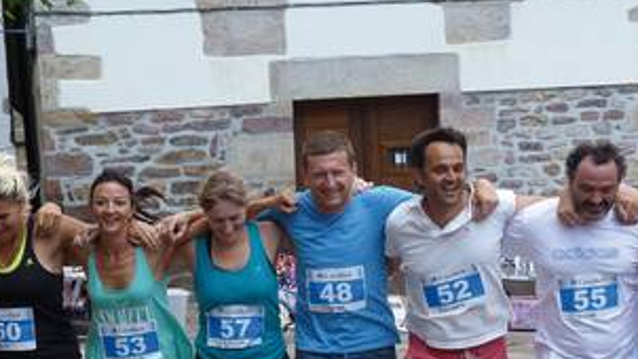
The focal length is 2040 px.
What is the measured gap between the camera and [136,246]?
768cm

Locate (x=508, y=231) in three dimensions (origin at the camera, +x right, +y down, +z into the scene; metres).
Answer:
(0.72, 0.20, 7.80)

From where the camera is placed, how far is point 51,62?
2177 centimetres

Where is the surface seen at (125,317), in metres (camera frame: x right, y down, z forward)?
(-0.73, 0.52, 7.65)

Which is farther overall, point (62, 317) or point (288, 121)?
point (288, 121)

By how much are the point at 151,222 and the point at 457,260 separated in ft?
4.00

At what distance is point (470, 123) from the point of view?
22101 millimetres

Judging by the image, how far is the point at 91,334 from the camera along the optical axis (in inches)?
303

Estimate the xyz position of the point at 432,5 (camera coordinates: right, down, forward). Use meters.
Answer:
(1.21, -1.86, 21.97)

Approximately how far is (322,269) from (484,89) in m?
14.6

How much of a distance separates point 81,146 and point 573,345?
1471 centimetres

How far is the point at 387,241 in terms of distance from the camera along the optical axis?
771 cm

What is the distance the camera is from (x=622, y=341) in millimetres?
7610

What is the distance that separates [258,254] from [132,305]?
52 cm

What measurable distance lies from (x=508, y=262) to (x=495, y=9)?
2.86 meters

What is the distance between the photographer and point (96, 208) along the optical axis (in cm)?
755

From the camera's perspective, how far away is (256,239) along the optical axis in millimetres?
7651

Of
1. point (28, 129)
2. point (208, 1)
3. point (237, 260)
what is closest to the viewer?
point (237, 260)

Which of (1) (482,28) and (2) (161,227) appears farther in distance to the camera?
(1) (482,28)

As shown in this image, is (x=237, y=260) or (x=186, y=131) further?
(x=186, y=131)

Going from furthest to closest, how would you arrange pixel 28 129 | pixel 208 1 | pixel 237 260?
pixel 28 129 → pixel 208 1 → pixel 237 260

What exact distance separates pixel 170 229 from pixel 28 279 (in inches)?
22.7

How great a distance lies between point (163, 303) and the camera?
7735mm
